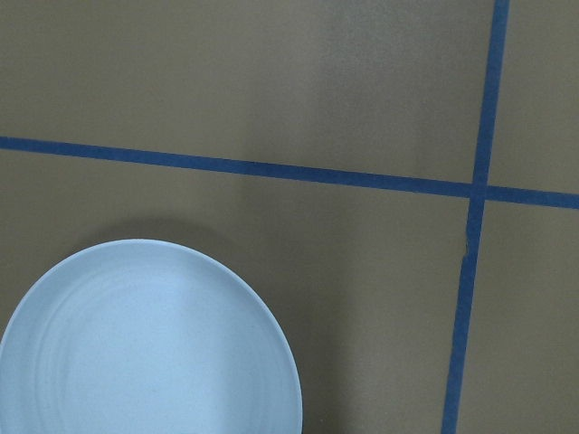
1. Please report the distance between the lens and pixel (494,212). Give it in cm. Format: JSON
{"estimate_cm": 28.7}
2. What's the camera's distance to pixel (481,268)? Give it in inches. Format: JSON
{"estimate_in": 11.3}
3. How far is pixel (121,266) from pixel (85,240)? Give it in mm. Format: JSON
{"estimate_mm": 47}
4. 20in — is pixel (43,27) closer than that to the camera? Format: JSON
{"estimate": true}
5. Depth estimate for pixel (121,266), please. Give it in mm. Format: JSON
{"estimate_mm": 305}
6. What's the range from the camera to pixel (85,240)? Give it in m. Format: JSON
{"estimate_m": 0.328}
